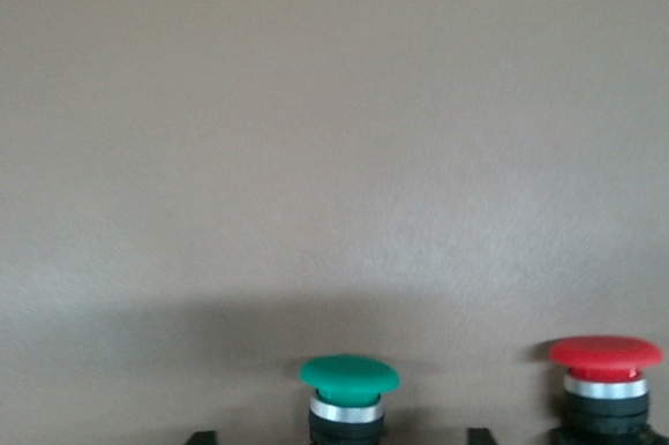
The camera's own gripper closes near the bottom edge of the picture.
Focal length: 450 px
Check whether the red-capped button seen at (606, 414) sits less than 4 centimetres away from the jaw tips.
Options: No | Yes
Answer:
No
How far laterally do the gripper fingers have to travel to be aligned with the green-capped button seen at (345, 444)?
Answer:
right by 0.1 centimetres
